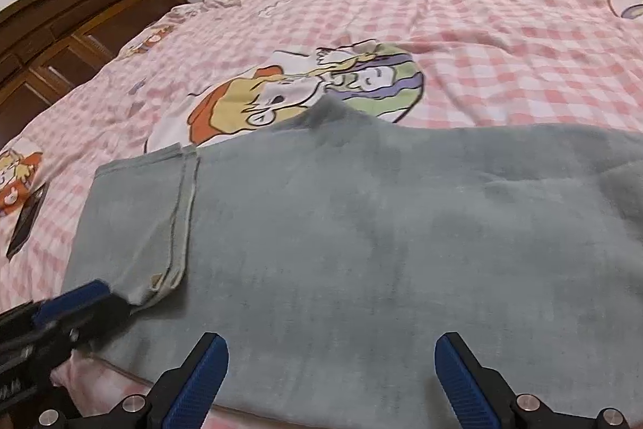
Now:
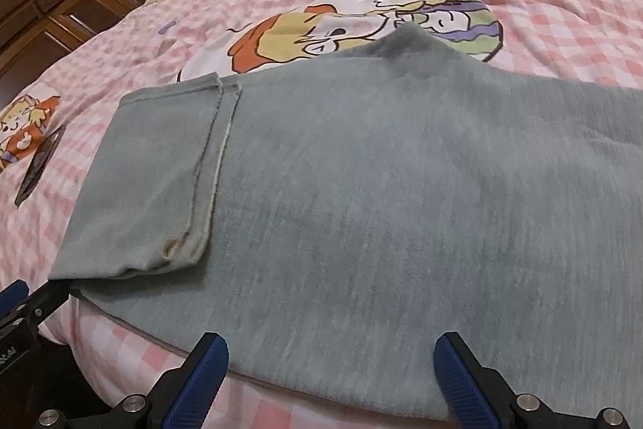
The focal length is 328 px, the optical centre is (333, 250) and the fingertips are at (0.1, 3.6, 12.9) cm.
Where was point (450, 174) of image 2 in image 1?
[350, 236]
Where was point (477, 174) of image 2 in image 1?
[372, 233]
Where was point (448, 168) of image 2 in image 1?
[349, 231]
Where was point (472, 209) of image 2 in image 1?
[365, 264]
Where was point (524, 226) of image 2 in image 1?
[406, 274]
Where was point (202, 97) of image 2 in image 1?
[170, 164]
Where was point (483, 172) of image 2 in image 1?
[377, 230]
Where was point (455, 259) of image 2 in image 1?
[350, 305]
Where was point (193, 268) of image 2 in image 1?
[172, 300]
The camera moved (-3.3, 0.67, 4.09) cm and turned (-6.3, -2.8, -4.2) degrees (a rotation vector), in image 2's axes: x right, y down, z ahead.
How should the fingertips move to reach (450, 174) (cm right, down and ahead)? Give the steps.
Same point in image 1: (350, 236)
Lens distortion: too large to triangulate
Estimated depth ≈ 13.5 cm
Right of the camera ≈ 5.2 cm
Down from the camera ≈ -3.3 cm
From the fingertips = (right, down, depth) - fingertips = (5.2, -3.3, 13.5) - (0.1, 3.6, 12.9) = (5.1, -6.9, 0.6) cm
Between the fingers? no
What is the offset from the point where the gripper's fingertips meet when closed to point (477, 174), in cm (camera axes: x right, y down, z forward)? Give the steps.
Same point in image 1: (372, 233)
Lens distortion: too large to triangulate
Estimated depth ≈ 13.1 cm
Right of the camera ≈ 6.3 cm
Down from the camera ≈ -3.3 cm
From the fingertips = (right, down, depth) - fingertips = (6.3, -3.3, 13.1) - (0.1, 3.6, 12.9) = (6.2, -6.9, 0.2) cm
Between the fingers? no
